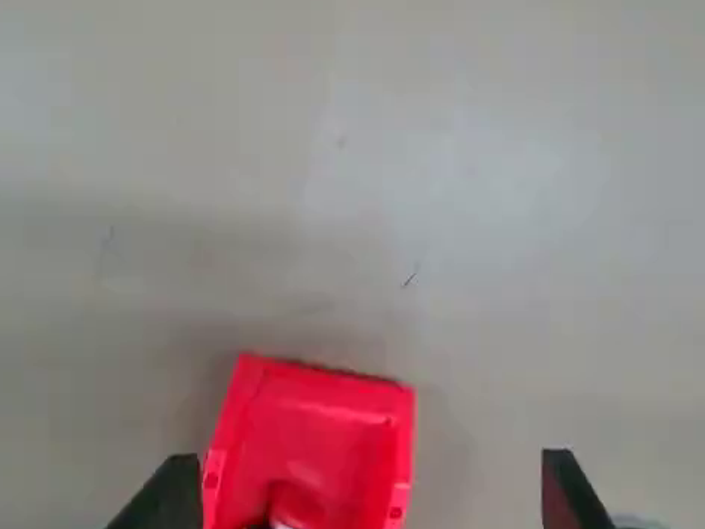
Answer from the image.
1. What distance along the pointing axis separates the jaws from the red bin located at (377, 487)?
18.7 cm
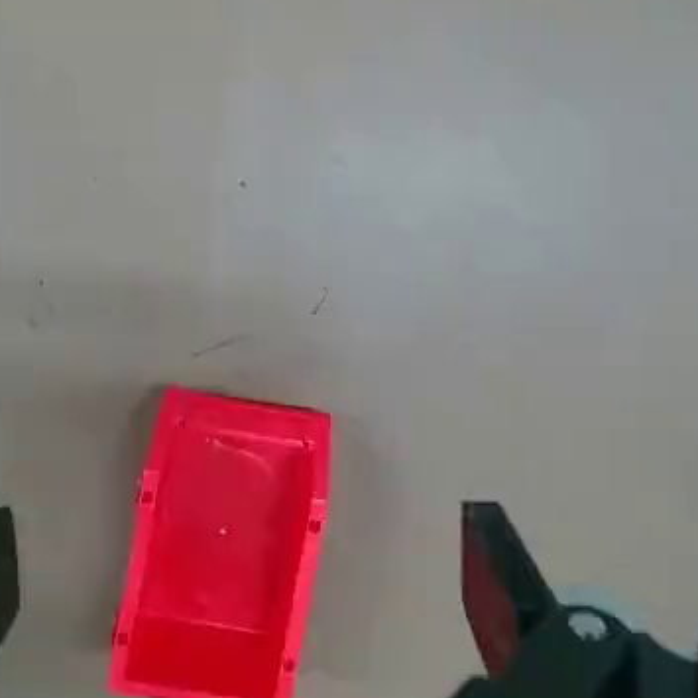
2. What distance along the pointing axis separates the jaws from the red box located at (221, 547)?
35.1 cm
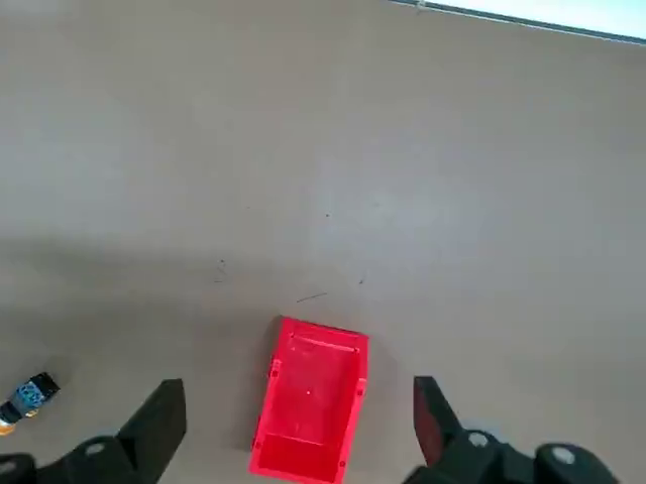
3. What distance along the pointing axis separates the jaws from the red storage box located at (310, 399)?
35.1 cm
